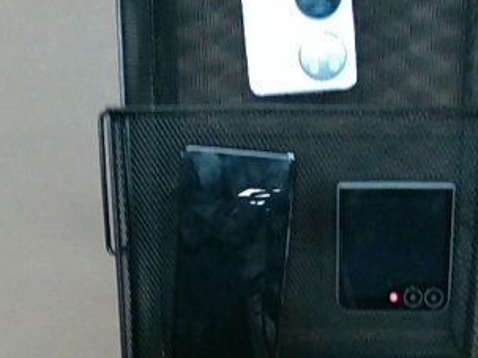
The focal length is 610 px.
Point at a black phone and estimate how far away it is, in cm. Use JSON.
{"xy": [235, 193], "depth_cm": 37.8}
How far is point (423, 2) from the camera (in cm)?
48.7
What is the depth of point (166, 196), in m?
0.390
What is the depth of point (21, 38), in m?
0.494
